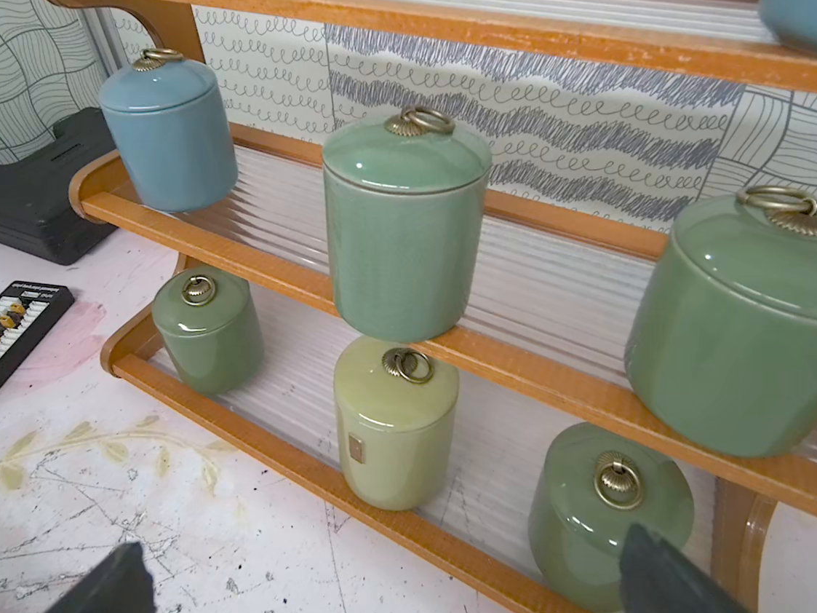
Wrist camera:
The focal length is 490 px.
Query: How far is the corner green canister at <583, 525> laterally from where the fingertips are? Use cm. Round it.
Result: That's 10 cm to the right.
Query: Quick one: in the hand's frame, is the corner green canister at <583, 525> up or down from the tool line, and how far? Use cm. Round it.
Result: The gripper should go 13 cm down.
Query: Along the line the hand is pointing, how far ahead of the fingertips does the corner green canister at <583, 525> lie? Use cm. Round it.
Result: That'd be 11 cm.
